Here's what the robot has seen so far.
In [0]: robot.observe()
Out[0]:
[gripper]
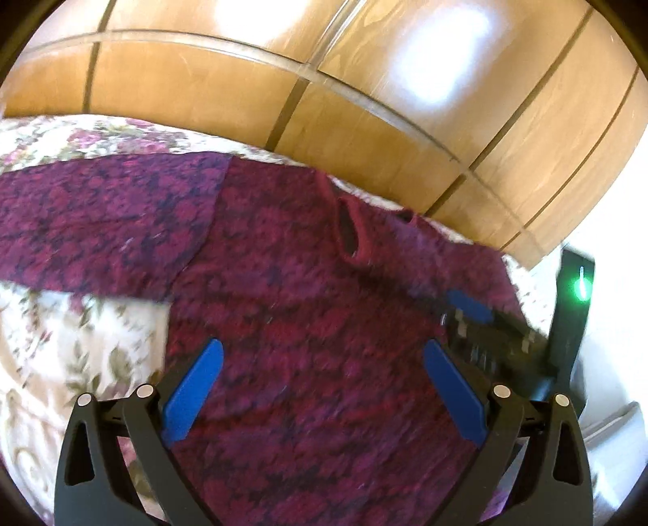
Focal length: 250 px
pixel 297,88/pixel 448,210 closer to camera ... pixel 297,88
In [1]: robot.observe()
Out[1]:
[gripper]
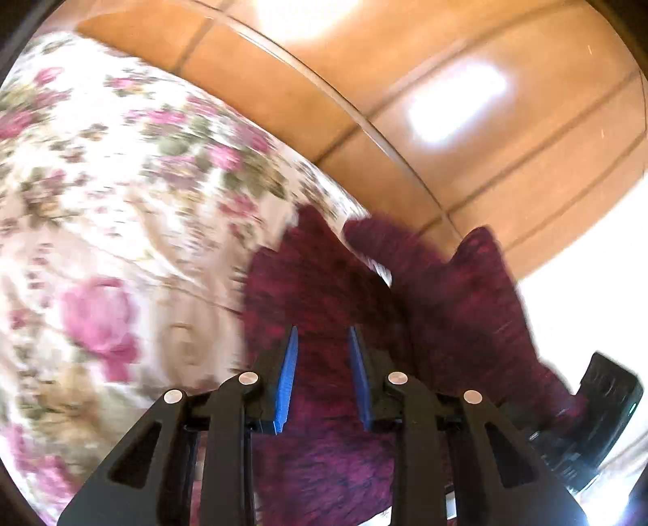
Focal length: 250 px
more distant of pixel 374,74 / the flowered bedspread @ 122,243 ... pixel 374,74
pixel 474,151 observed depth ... 0.514 meters
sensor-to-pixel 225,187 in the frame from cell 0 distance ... 0.211 meters
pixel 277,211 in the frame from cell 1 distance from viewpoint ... 0.306 meters
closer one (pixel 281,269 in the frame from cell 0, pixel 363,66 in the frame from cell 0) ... pixel 281,269 in the frame from cell 0
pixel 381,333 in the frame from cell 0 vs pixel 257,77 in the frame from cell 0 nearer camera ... pixel 381,333 in the frame from cell 0
